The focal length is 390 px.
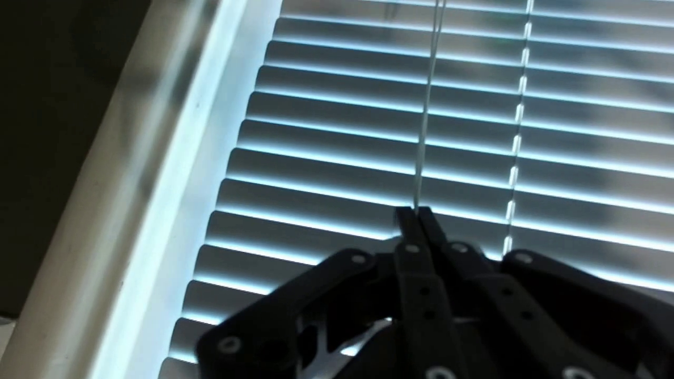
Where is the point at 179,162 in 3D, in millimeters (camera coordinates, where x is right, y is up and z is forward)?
(-113, 20, 272)

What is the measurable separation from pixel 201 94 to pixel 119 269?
0.133 m

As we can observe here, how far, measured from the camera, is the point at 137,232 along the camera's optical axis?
24.4 centimetres

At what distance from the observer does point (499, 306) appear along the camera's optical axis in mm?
91

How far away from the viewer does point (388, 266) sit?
0.126 metres

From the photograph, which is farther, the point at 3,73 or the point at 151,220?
the point at 3,73

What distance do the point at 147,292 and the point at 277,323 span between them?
0.208 metres

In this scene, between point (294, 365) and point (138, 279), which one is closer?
point (294, 365)

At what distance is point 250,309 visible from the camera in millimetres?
97

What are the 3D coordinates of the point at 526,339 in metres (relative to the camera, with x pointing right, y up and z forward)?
(0.038, -0.030, 0.079)

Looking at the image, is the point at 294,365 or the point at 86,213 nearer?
the point at 294,365

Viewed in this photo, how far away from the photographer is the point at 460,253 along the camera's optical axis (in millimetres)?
124

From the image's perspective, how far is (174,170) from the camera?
26.7 cm

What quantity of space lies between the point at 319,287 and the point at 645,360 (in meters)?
0.080

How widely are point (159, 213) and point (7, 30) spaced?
0.804ft

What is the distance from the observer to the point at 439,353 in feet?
0.242

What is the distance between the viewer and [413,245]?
130 mm
